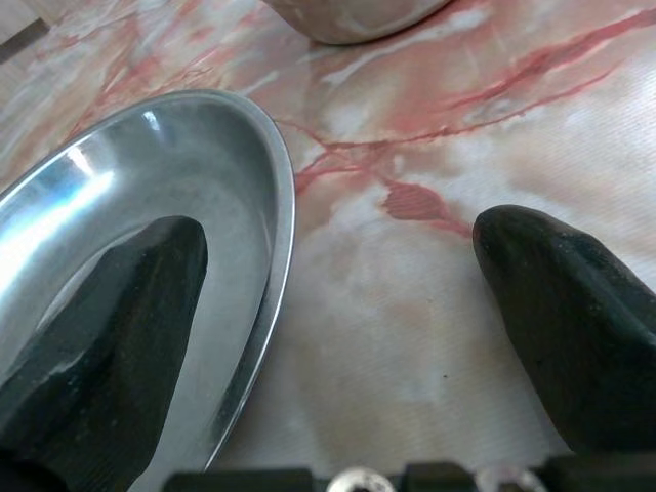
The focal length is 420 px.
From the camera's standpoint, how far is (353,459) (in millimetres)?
90

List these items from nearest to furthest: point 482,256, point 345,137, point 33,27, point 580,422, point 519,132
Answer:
point 580,422
point 482,256
point 519,132
point 345,137
point 33,27

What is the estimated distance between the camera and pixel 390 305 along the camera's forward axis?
0.351 ft

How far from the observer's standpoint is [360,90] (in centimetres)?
16.8

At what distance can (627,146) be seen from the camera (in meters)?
0.102

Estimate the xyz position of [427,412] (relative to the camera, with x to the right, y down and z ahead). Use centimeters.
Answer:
(2.1, 3.6, 8.8)

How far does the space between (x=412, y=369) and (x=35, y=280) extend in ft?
0.580

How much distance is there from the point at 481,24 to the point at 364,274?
0.112 metres

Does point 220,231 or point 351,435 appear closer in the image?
point 351,435

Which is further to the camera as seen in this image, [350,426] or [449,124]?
[449,124]

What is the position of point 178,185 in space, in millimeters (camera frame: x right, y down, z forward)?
(-62, -24, 172)

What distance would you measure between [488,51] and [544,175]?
63mm

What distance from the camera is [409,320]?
0.102m

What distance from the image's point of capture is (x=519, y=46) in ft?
0.461

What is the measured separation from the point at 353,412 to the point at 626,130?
9.9 centimetres

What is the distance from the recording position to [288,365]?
0.361ft

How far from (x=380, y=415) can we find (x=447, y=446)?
0.015 m

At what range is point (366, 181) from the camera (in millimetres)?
138

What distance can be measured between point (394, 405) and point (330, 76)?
0.145 metres

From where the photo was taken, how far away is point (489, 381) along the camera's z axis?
87 millimetres

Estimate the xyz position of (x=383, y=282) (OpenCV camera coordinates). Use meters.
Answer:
(0.015, 0.011, 0.112)

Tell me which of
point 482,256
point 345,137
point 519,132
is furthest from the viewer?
point 345,137

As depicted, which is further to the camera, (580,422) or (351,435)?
(351,435)
